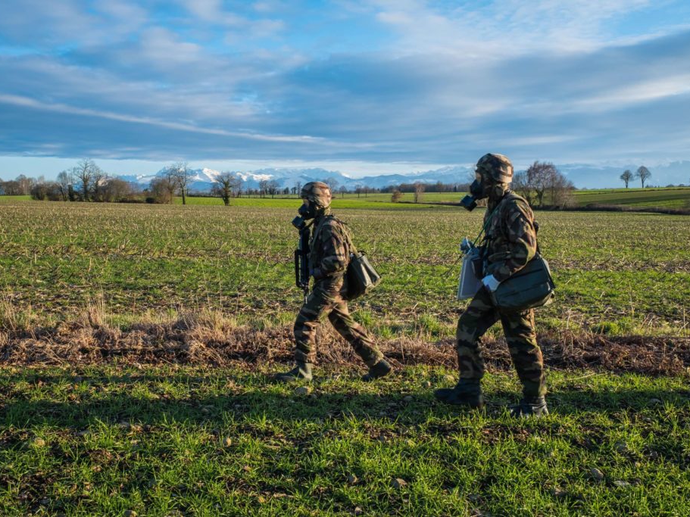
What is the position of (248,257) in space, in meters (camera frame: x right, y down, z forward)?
(-3.80, -0.03, 20.32)

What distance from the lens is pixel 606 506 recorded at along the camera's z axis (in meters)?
3.77

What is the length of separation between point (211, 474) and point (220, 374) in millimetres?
2347

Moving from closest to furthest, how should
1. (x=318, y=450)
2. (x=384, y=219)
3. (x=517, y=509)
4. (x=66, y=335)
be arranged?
1. (x=517, y=509)
2. (x=318, y=450)
3. (x=66, y=335)
4. (x=384, y=219)

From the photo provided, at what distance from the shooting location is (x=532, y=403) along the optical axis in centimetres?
528

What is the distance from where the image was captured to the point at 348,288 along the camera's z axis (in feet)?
20.5

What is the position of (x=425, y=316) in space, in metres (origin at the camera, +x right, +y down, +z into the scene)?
(1.72, 1.23, 11.01)

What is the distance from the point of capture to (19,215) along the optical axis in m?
39.9

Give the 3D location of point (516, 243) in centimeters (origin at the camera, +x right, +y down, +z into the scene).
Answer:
(164, -15, 495)

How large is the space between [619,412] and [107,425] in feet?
16.8

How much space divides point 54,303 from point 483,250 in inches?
409

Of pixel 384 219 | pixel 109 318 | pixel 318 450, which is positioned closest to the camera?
pixel 318 450

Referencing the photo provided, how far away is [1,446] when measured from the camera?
14.5ft

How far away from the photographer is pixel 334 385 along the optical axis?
6097 millimetres

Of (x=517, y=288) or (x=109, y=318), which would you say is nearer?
(x=517, y=288)

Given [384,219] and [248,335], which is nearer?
[248,335]

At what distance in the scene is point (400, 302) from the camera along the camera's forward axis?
41.8 feet

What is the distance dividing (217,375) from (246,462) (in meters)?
2.21

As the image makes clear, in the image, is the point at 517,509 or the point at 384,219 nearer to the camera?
the point at 517,509

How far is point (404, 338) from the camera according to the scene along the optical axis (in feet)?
24.7

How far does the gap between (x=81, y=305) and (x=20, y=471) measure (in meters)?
8.34

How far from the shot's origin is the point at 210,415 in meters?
5.20

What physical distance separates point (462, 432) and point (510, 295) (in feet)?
4.56
